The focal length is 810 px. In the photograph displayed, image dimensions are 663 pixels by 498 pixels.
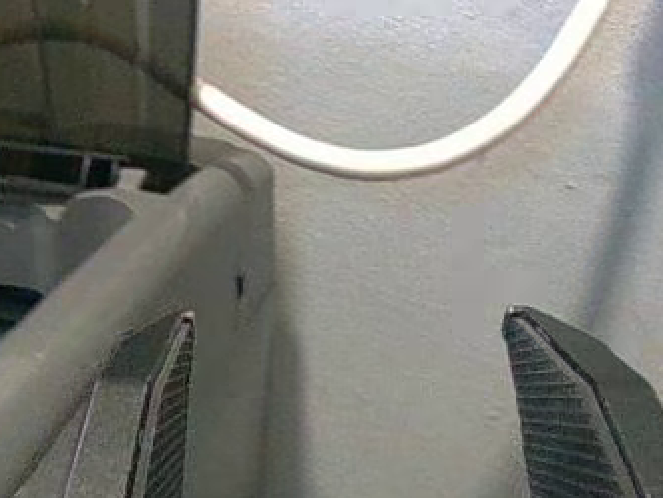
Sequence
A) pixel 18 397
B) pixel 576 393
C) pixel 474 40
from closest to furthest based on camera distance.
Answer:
pixel 576 393
pixel 18 397
pixel 474 40

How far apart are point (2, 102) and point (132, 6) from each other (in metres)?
0.118

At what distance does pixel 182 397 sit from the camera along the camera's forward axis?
3.77 inches

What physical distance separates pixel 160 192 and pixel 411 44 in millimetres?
229

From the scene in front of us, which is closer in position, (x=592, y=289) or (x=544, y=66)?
(x=544, y=66)

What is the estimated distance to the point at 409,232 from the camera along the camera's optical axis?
2.099 ft

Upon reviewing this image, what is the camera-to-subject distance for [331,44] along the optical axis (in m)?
0.607

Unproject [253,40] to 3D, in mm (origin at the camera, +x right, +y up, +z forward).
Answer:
(-60, 160, 617)

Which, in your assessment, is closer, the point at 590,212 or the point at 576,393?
the point at 576,393

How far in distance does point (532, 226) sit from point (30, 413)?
16.94 inches

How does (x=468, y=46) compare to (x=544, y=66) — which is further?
(x=468, y=46)

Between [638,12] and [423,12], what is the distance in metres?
0.143

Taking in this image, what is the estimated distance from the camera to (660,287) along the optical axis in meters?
0.613

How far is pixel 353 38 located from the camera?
603mm

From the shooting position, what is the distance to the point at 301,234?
660 mm

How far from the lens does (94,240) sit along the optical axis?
0.473 m

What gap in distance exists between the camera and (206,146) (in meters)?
0.527

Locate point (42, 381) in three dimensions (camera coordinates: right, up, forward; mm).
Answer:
(-107, -49, 293)

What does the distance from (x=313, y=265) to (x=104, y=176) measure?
0.223 meters

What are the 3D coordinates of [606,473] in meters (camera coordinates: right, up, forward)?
(0.027, -0.022, 0.083)

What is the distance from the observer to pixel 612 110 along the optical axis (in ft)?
1.909

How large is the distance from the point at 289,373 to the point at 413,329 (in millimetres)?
118

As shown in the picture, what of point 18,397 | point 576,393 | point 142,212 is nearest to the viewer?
point 576,393
